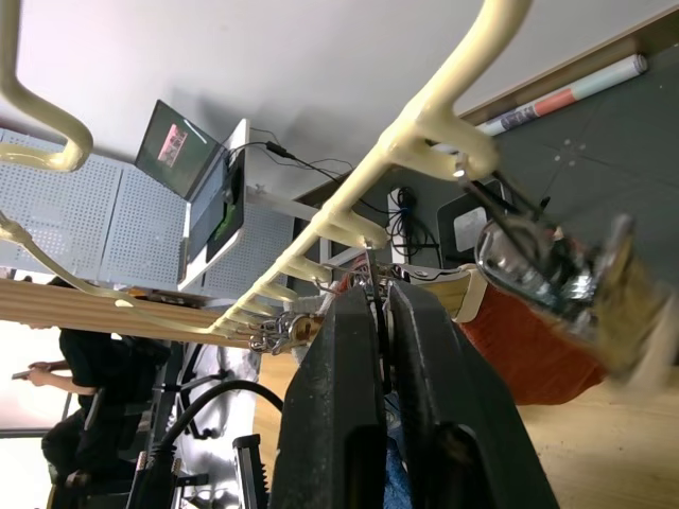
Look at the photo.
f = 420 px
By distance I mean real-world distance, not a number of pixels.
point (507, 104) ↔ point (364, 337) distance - 47.7 in
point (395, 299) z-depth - 3.6 in
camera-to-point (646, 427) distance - 9.6 in
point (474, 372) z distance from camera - 2.7 in
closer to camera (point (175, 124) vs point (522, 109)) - point (522, 109)
